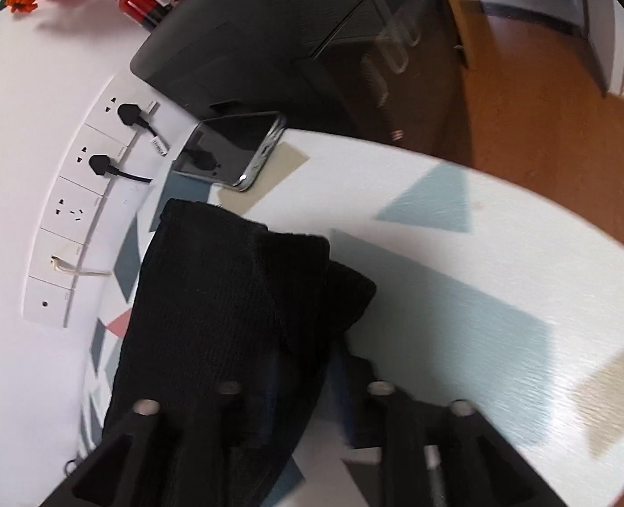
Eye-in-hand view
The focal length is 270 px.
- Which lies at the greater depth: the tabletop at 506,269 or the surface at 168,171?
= surface at 168,171
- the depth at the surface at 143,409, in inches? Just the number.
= 2.2
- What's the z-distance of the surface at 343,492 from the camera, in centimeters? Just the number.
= 10.1
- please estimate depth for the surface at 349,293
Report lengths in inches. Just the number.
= 4.5
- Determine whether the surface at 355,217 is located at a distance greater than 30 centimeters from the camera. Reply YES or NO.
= NO.
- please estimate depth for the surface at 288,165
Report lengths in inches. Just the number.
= 7.7
